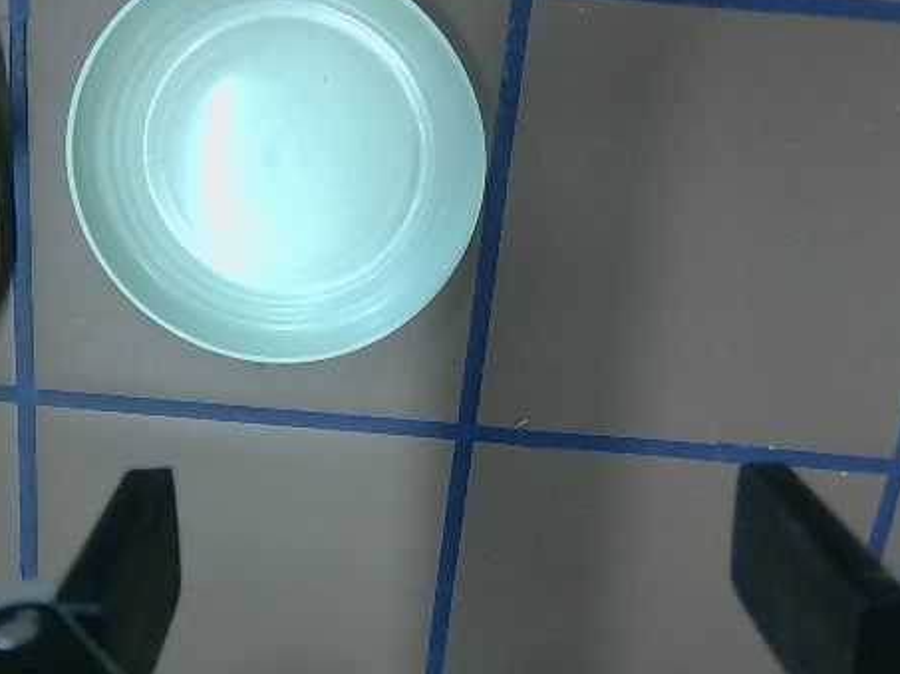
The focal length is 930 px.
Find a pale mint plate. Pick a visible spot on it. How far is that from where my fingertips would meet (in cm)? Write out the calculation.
Where the fingertips would meet: pixel (453, 486), depth ~ 15.9 cm
Pale mint plate: pixel (277, 144), depth ~ 45.5 cm
Forward = object depth - fingertip depth = 45.5 - 15.9 = 29.6 cm
Right of the fingertips ~ -6.5 cm
Down from the fingertips ~ -9.5 cm
Distance = sqrt(forward**2 + right**2 + down**2) = sqrt(29.6**2 + (-6.5)**2 + (-9.5)**2) = 31.8 cm
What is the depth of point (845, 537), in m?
0.117
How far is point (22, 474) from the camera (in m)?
0.518
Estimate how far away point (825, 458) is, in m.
0.509
